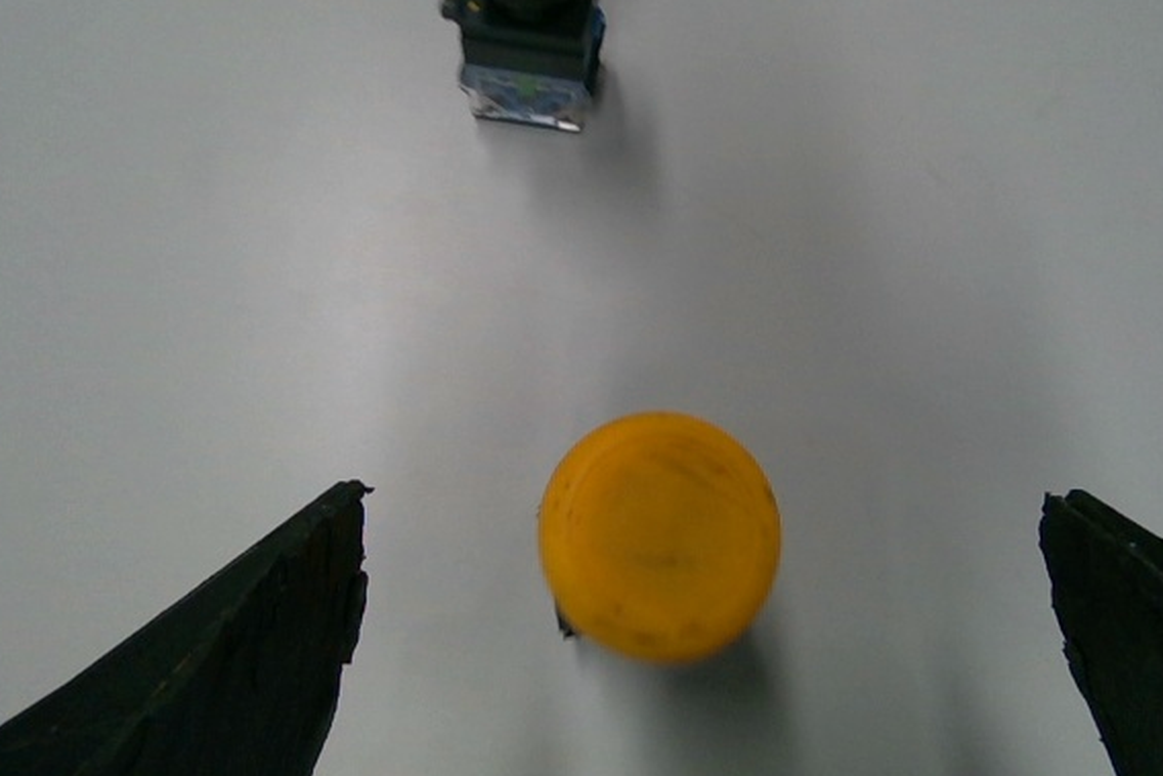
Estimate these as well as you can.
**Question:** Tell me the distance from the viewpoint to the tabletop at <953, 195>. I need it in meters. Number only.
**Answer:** 0.23

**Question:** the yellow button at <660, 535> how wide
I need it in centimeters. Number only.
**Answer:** 4

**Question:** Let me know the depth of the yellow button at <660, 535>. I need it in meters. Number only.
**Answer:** 0.12

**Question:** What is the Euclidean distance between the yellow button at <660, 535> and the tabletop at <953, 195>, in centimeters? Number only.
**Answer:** 16

